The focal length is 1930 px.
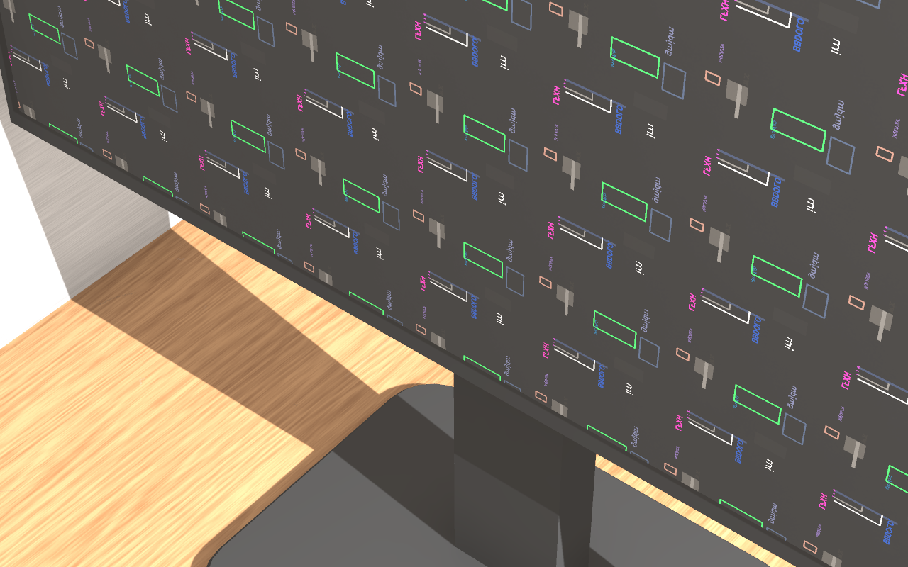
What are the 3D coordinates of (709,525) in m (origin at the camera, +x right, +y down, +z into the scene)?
(0.116, 0.110, 0.878)

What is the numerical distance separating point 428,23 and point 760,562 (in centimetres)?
32.0

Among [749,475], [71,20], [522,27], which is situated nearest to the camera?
[522,27]

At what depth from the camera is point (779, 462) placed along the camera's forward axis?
2.185 ft

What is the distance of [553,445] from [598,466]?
144 mm

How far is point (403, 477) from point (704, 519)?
0.456ft

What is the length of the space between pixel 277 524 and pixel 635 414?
0.23m

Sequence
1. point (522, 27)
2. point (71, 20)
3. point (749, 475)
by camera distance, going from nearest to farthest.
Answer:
point (522, 27) < point (749, 475) < point (71, 20)

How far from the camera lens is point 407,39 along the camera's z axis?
670 mm

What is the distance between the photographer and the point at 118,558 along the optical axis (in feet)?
2.84

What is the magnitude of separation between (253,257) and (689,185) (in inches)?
9.98

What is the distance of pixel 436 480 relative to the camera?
2.905ft

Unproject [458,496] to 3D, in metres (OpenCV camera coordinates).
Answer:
(0.002, 0.092, 0.832)

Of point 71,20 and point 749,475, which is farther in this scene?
point 71,20

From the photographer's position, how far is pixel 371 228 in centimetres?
74.6

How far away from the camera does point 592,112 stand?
63.0 centimetres

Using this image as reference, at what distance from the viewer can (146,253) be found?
1.02 meters

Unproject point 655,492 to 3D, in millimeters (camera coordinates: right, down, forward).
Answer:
(94, 97, 893)

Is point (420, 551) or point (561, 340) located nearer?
point (561, 340)

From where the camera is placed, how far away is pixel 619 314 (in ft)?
2.22

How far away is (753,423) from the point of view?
2.176ft
